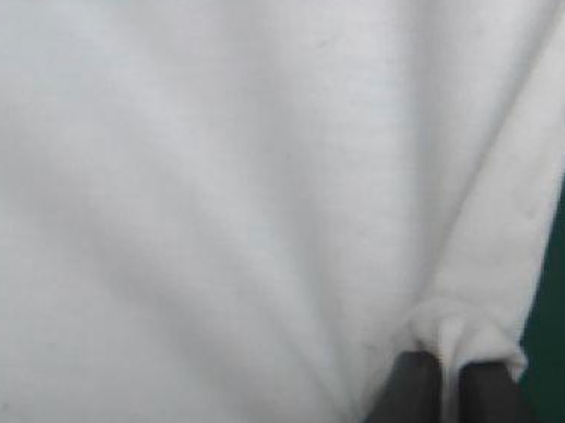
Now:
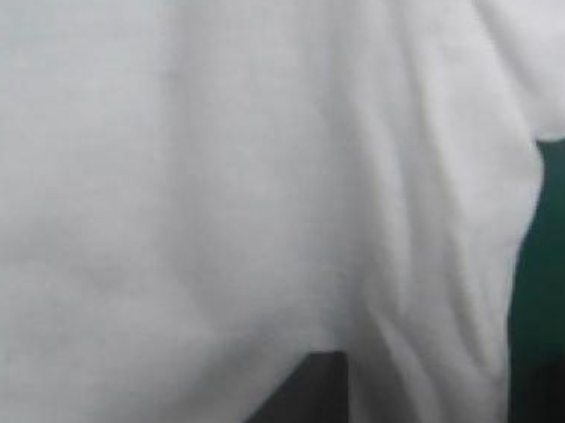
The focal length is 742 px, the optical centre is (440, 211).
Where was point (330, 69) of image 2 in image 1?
out of view
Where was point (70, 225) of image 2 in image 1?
out of view
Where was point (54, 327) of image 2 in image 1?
out of view
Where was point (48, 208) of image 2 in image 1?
out of view
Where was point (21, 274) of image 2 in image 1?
out of view
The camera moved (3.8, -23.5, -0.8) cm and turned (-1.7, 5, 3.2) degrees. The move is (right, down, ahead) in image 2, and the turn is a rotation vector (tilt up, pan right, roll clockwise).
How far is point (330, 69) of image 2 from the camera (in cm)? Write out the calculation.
In image 1: out of view, so can't triangulate
Depth ≈ 10.3 cm
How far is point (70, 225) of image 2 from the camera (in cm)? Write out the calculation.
In image 1: out of view, so can't triangulate
Depth ≈ 11.2 cm
